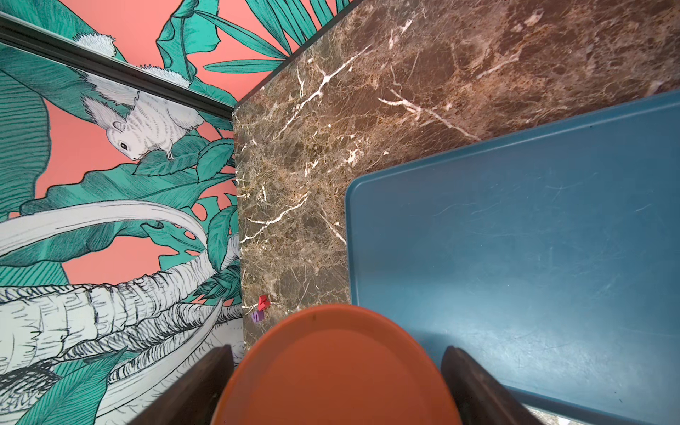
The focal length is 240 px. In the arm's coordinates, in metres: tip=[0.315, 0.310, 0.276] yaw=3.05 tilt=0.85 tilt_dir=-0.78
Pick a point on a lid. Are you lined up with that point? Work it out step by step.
Lid: pixel (339, 371)
Where the gripper would land if lowered straight down: (338, 354)
Gap right in the image ~ 0.013 m
Gap up in the image ~ 0.004 m
Image right, in the arm's axes = (cos(yaw), sin(yaw)) = (cos(3.05), sin(3.05)) = (-0.996, 0.091)
Image up, in the arm's axes = (-sin(yaw), cos(yaw)) = (-0.091, -0.996)
Move = gap right * image right + gap up * image up = 0.013 * (-0.996, 0.091) + 0.004 * (-0.091, -0.996) = (-0.013, -0.003) m
Goal = tip + move = (0.315, 0.310) + (-0.013, -0.003) = (0.302, 0.307) m
Length of the move = sqrt((-0.013)**2 + (-0.003)**2) = 0.013 m
Lined up (within 0.02 m)? 0.013 < 0.02, so yes
